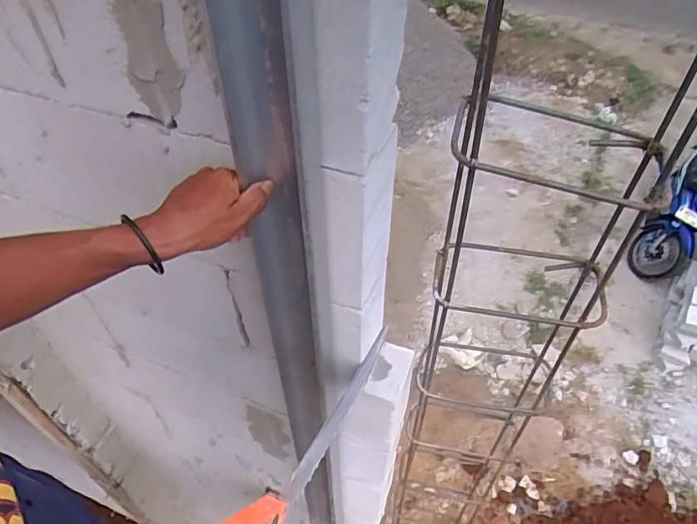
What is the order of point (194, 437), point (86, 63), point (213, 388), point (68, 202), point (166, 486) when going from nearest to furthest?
point (86, 63)
point (68, 202)
point (213, 388)
point (194, 437)
point (166, 486)

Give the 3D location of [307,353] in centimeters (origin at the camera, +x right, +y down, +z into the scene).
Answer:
(-5.9, 13.0, 70.9)

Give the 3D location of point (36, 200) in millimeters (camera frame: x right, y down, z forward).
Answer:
(-458, -89, 743)

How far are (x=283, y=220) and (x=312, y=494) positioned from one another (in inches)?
37.83

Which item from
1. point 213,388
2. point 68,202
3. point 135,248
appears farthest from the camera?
point 213,388

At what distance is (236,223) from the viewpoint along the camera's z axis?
0.46 meters

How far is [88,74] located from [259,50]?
0.712 ft

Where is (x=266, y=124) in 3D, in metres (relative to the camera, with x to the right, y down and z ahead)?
(-0.074, -0.122, 0.457)

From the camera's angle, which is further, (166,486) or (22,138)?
(166,486)

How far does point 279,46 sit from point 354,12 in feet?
0.23

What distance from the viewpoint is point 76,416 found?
1316 millimetres

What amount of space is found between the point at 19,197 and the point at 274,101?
539 millimetres

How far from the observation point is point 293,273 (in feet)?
1.95

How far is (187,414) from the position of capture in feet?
3.83

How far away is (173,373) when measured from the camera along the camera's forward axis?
1.03 m

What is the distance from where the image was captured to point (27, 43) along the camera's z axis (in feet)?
1.69

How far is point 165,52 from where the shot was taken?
17.84 inches

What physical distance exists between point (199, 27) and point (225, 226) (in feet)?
0.53

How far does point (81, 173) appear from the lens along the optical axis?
642 millimetres

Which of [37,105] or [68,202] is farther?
[68,202]

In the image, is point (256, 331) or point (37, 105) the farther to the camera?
point (256, 331)

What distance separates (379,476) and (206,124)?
29.79 inches

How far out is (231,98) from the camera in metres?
0.46
